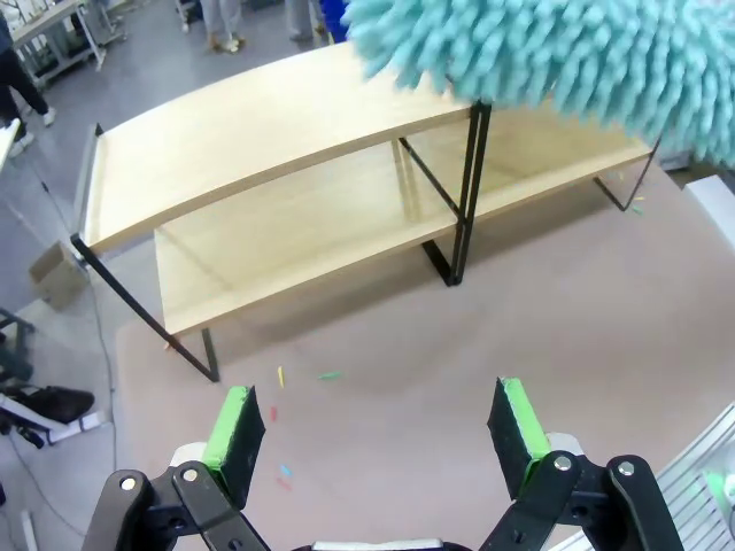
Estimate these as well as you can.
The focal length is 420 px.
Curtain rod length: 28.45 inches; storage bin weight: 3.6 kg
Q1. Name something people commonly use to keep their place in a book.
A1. A bookmark

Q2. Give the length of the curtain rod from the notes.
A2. The curtain rod is 28.45 inches long.

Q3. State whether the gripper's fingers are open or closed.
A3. Open

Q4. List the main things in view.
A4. A wooden shelf unit with a black metal frame, a fluffy teal duster, small colourful scraps, a cardboard box, and two black gripper fingers with green tips are in view.

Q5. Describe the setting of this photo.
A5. It is an indoor workspace with a grey floor, where a brownish-pink surface lies in front of the gripper.

Q6. Where along the depth axis is the duster seen at (552,53), counting from the camera? Use centimeters. Roughly is fine. Tell me briefly.
A6. The camera is 16 centimetres from the duster seen at (552,53).

